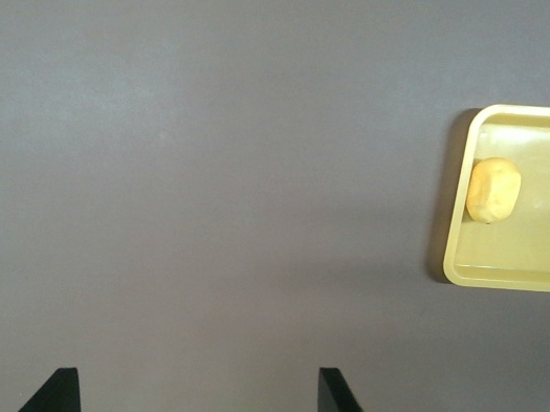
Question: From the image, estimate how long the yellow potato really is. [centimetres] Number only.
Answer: 9.1

